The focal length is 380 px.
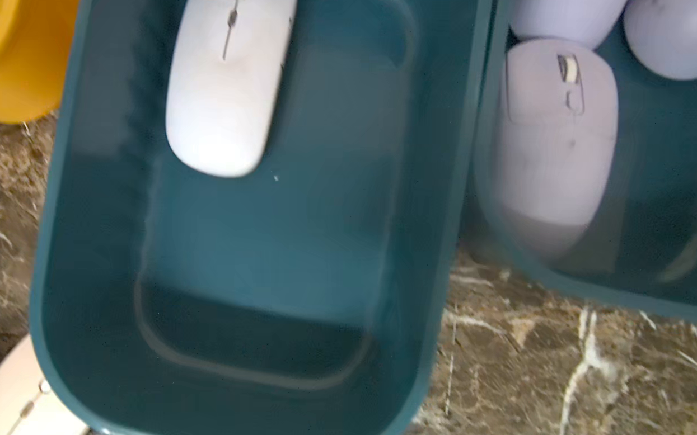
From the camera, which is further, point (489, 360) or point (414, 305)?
point (489, 360)

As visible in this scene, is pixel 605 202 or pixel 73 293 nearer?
pixel 73 293

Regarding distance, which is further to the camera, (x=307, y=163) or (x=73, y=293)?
(x=307, y=163)

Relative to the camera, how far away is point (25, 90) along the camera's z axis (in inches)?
6.94

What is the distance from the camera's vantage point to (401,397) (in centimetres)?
14.9

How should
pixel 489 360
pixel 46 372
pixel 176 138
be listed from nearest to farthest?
pixel 46 372
pixel 176 138
pixel 489 360

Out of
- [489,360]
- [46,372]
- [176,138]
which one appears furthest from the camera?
[489,360]

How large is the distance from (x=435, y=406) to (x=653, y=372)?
0.121 meters

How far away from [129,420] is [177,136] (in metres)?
0.128

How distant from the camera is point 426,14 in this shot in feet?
0.714

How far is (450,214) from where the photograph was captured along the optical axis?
15.5cm

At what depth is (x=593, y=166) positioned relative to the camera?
0.630 ft

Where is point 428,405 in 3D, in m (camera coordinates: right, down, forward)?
(0.044, 0.099, 0.209)

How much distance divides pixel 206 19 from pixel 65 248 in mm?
124

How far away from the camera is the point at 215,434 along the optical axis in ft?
0.479

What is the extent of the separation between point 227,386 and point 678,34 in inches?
11.40

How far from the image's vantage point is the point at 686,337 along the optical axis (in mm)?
227

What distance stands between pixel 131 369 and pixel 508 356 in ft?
0.660

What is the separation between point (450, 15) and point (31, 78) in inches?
8.01

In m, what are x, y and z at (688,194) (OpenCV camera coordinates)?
(0.184, -0.009, 0.233)

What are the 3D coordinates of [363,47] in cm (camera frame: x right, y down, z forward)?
(0.6, -8.7, 22.4)

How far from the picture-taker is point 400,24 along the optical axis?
0.226 meters

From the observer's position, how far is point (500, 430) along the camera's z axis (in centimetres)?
21.1
